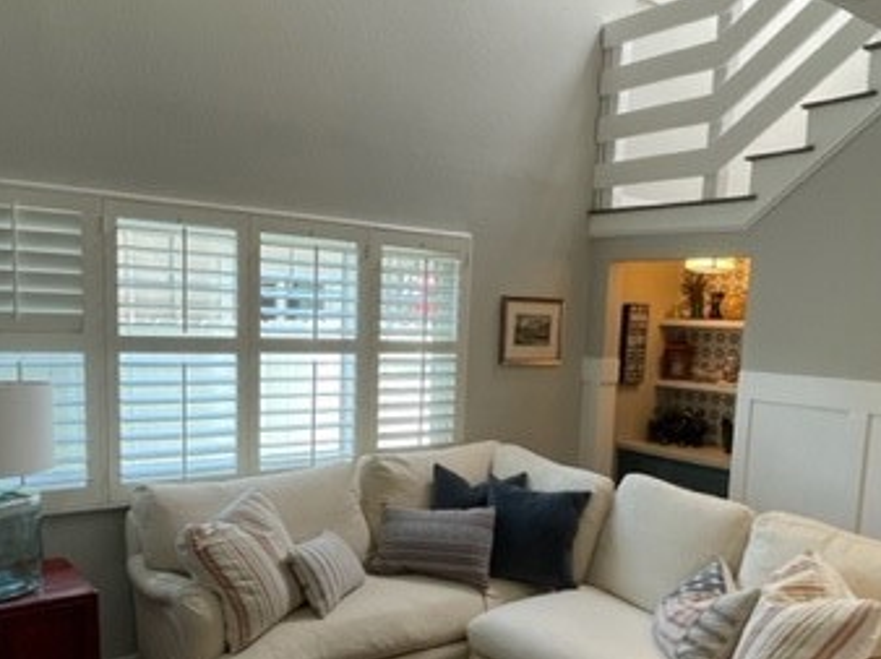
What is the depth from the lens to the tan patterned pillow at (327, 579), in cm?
315.1
